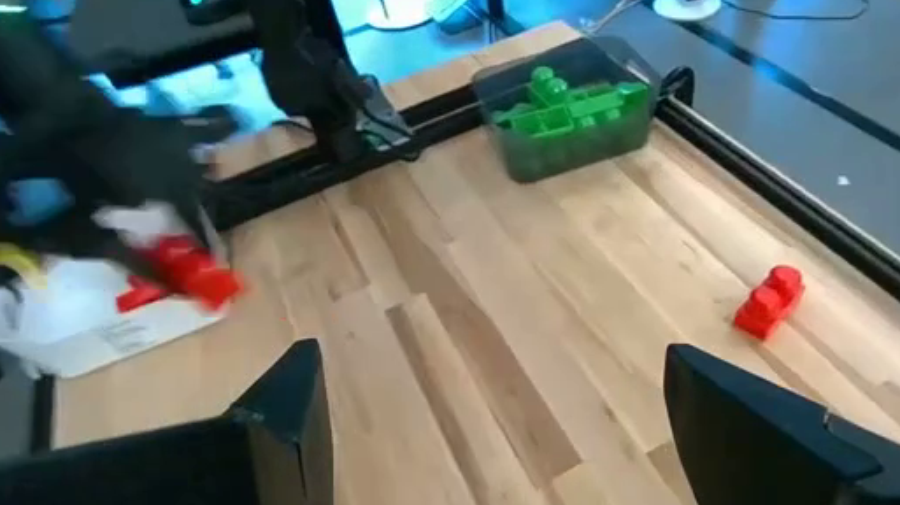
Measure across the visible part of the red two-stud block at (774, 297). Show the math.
True size ≈ 6.7 cm
Opposite edges: (744, 331), (798, 272)
Size in pixels = √((798 − 744)² + (331 − 272)²) = 80 px
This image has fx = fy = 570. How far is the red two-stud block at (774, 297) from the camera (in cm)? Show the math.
Depth = focal length × true size / size in pixels = 570 × 6.7 / 80 = 47.7 cm
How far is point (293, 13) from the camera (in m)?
0.602
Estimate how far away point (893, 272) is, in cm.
50.9
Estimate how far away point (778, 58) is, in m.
2.275
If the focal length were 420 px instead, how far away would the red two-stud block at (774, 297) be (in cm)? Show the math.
Depth = focal length × true size / size in pixels = 420 × 6.7 / 80 = 35.2 cm
